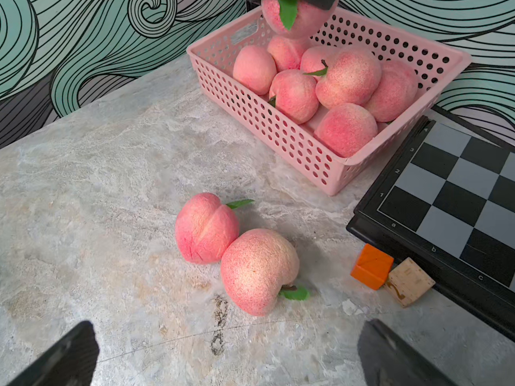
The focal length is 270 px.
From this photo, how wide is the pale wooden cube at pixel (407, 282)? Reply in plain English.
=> Best guess: 1.5 inches.
